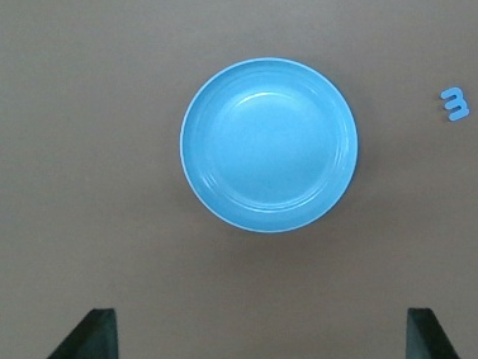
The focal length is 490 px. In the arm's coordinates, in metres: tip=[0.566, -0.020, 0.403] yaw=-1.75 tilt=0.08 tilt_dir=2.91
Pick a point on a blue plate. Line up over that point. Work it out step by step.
Blue plate: at (269, 135)
Spot straight below the gripper: (286, 130)
Offset right in the picture ≈ -0.020 m
Offset up in the picture ≈ -0.005 m
Picture right, in the arm's axes = (cos(yaw), sin(yaw)) = (cos(-1.75), sin(-1.75)) = (-0.178, -0.984)
Picture up, in the arm's axes = (-sin(yaw), cos(yaw)) = (0.984, -0.178)
Move = offset right * picture right + offset up * picture up = -0.020 * (-0.178, -0.984) + (-0.005) * (0.984, -0.178) = (-0.001, 0.021) m
Target = tip + move = (0.566, -0.020) + (-0.001, 0.021) = (0.565, 0.001) m
Distance to move = sqrt((-0.001)^2 + 0.021^2) = 0.021 m
Lined up to begin with (within 0.02 m)? 0.021 >= 0.02, so no
